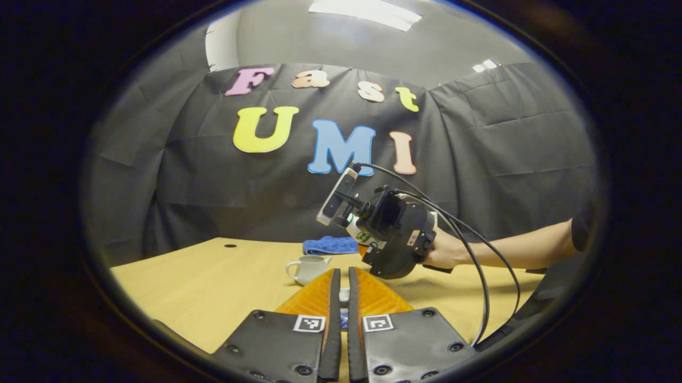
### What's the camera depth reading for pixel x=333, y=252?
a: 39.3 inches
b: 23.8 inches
b

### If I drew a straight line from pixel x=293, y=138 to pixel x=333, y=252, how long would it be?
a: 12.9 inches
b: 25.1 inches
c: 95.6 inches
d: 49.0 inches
b

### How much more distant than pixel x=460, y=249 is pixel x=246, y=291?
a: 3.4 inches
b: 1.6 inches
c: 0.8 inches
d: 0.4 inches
b

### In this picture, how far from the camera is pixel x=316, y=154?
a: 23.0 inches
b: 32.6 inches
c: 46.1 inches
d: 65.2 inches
b

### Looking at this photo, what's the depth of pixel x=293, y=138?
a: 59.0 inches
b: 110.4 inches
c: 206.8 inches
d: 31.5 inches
d

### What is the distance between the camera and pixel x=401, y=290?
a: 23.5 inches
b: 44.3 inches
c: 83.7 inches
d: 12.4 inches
d

